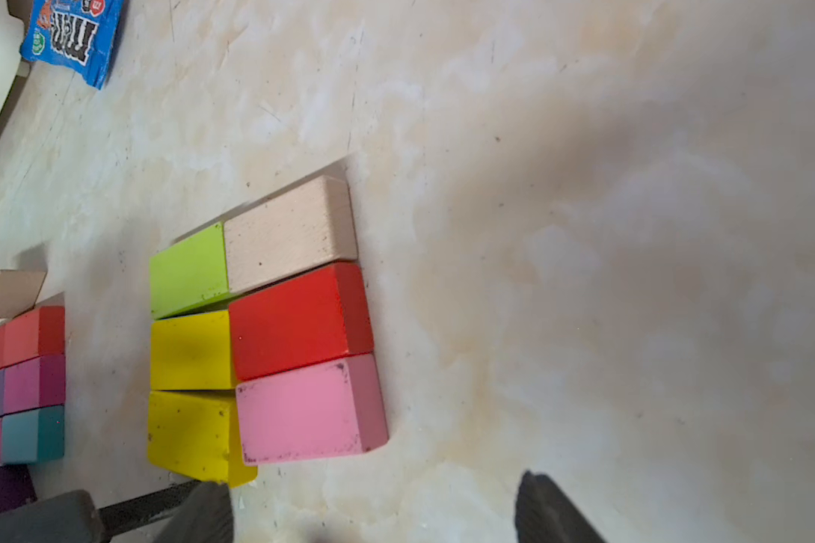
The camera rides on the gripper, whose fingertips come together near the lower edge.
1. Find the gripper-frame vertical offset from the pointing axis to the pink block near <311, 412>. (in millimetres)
48 mm down.
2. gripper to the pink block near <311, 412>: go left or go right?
Left.
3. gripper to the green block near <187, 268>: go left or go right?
Left.
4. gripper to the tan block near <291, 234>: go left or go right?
Left.
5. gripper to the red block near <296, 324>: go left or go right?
Left.
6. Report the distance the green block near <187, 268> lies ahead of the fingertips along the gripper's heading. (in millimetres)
137 mm.
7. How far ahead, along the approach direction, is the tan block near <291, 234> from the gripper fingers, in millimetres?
110 mm.
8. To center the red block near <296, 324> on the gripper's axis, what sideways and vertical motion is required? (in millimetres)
29 mm to the left / 28 mm down.
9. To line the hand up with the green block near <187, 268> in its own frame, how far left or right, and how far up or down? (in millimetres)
87 mm to the left / 36 mm down.
